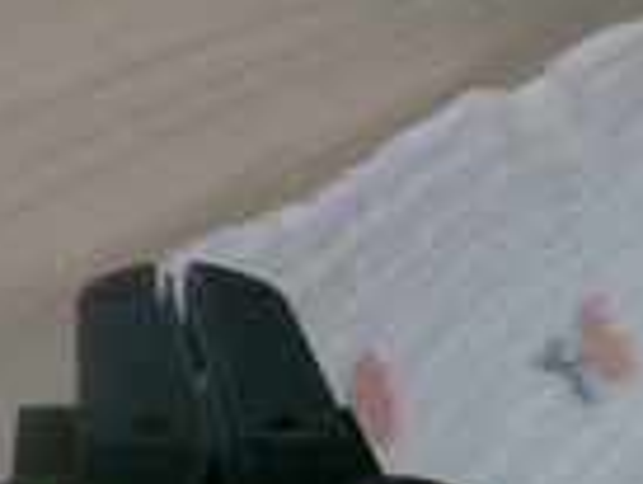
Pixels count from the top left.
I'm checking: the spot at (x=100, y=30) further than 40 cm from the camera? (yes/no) no
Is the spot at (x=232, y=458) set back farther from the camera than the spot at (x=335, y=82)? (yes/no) no
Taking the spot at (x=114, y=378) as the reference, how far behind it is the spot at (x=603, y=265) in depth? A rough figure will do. around 16 cm
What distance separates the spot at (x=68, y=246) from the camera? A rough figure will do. around 21 cm
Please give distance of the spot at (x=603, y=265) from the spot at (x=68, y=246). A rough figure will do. around 12 cm
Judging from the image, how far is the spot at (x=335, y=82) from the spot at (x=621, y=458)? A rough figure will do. around 13 cm
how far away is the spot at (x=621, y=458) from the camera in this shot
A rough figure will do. around 22 cm
